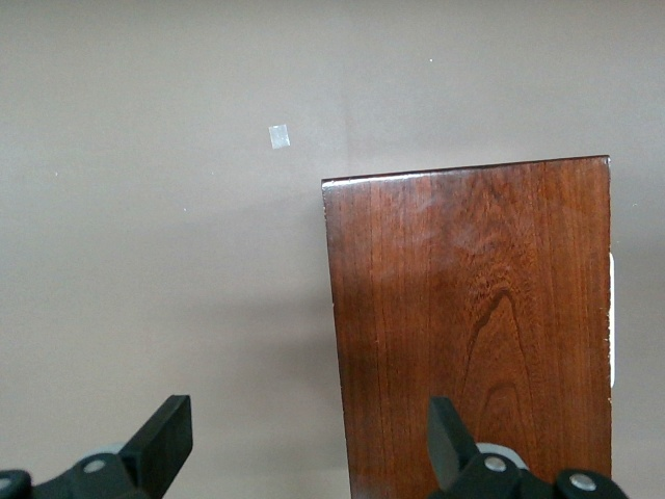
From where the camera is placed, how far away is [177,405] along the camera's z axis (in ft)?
0.457

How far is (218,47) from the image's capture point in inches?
20.95

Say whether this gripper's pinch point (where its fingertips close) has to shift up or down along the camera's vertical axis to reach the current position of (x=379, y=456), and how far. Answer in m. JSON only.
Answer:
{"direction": "down", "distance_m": 0.131}

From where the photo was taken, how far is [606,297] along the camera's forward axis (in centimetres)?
36.7

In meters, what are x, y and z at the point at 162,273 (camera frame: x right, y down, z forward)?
(-0.245, 0.028, 0.568)

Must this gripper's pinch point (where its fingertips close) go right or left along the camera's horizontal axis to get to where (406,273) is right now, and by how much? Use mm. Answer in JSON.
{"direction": "right", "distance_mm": 74}

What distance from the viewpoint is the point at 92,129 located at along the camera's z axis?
0.543 metres

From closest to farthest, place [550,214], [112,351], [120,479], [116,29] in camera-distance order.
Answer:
[120,479] → [550,214] → [116,29] → [112,351]

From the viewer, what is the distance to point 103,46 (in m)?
0.531

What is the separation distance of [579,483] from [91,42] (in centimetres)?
66.9

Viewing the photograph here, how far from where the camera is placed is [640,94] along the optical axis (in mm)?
545

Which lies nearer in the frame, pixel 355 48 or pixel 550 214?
pixel 550 214

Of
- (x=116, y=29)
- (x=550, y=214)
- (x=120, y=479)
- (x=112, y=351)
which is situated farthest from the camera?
(x=112, y=351)

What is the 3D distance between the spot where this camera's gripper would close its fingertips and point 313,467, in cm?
51.3

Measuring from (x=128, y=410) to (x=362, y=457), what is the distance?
39.5 centimetres

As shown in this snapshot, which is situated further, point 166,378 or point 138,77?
point 166,378

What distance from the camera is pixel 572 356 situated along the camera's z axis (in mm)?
373

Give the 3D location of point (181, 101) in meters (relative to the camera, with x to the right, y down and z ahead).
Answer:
(-0.208, -0.206, 0.540)

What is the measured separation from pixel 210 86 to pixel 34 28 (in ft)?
0.784

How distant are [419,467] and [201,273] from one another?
0.372 meters

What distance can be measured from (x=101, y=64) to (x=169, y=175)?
0.168 metres

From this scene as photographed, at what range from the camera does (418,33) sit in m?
0.533

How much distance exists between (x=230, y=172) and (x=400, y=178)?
0.947 ft

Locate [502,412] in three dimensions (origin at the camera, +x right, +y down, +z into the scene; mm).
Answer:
(158, 150, 380)

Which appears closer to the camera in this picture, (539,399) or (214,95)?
(539,399)

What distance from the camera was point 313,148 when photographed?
1.805 feet

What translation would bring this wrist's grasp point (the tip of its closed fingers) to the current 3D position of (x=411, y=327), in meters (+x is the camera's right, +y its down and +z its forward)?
(0.080, 0.005, 0.203)
